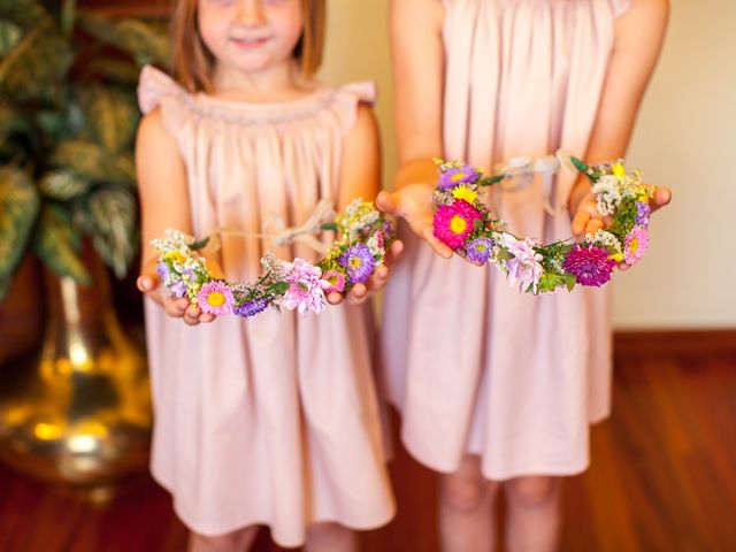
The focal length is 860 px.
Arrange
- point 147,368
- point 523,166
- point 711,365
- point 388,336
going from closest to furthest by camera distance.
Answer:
point 523,166 → point 388,336 → point 147,368 → point 711,365

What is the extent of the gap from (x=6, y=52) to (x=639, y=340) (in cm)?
177

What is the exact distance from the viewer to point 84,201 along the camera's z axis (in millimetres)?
1699

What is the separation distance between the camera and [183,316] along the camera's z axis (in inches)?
44.7

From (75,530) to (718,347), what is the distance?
5.76ft

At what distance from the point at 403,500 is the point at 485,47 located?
3.68 ft

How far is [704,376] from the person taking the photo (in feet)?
7.75

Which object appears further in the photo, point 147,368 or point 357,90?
point 147,368

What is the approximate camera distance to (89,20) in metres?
1.68

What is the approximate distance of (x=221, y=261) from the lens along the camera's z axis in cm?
132

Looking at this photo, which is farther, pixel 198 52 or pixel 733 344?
pixel 733 344

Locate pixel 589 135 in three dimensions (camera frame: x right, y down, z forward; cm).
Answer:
(33, -21, 130)

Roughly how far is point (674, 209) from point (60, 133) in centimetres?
151

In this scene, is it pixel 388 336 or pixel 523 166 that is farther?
pixel 388 336

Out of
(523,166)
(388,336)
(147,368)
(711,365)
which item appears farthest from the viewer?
(711,365)

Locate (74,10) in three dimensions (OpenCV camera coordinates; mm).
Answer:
(-576, -520, 1692)

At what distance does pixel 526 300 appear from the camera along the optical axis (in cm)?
132

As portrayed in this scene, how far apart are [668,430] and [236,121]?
1435mm

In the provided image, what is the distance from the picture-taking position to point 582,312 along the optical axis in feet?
4.35

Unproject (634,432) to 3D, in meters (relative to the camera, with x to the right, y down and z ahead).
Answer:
(0.67, 0.39, 2.17)

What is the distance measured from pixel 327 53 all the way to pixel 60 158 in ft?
2.33

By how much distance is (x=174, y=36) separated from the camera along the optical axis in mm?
1350

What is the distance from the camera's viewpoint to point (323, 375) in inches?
53.5
